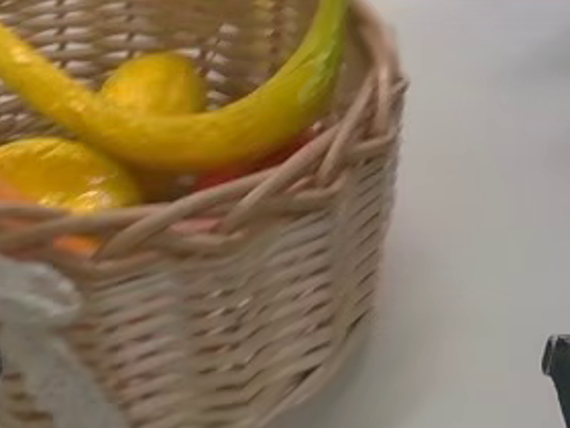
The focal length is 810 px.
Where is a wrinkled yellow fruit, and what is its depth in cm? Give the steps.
Location: (163, 82)
Edge pixels: (106, 83), (204, 83)
Size in pixels = 204 - 106 = 98 px
Actual size ≈ 4.2 cm
Distance = focal length · actual size / size in pixels = 810 · 4.2 / 98 = 34.7 cm
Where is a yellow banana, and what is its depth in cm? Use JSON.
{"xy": [245, 131], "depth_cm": 27.5}
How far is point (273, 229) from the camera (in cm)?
20.8
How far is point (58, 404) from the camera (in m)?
0.228
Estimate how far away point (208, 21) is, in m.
0.345
